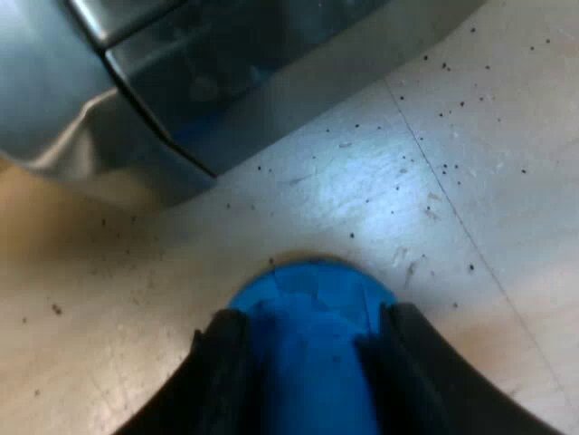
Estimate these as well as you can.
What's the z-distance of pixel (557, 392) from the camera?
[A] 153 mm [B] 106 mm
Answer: [A]
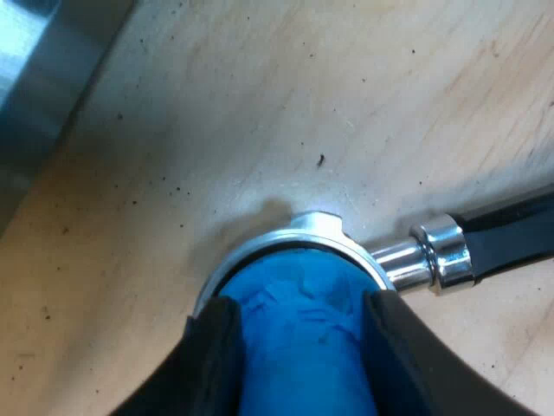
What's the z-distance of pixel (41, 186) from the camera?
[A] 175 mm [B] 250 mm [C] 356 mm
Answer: [A]
